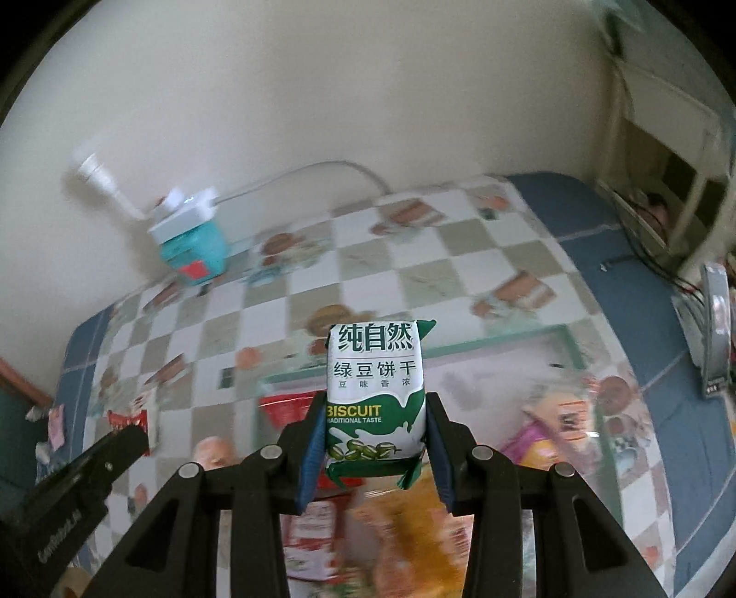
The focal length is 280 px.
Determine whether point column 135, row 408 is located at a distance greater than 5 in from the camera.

yes

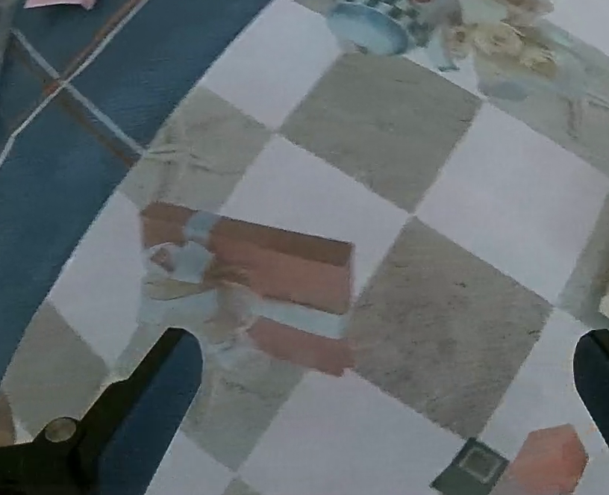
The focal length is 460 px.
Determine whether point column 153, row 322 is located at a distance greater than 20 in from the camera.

no

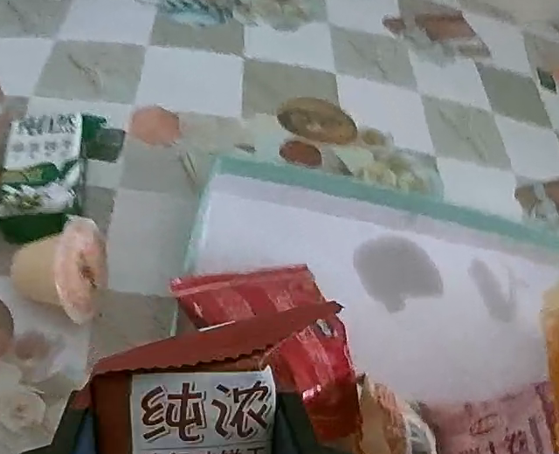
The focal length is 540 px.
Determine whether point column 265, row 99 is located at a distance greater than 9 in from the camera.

yes

